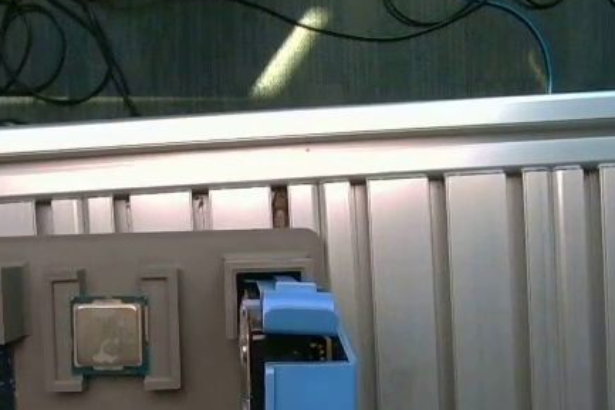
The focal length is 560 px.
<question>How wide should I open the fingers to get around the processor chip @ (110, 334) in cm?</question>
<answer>3.5</answer>
